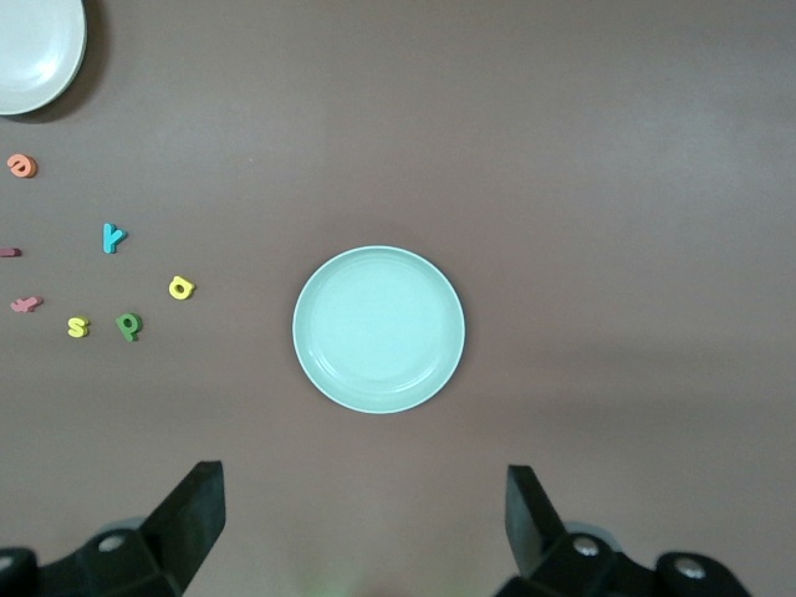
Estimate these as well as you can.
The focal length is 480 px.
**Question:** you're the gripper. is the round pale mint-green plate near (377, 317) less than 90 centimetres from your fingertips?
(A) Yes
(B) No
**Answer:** A

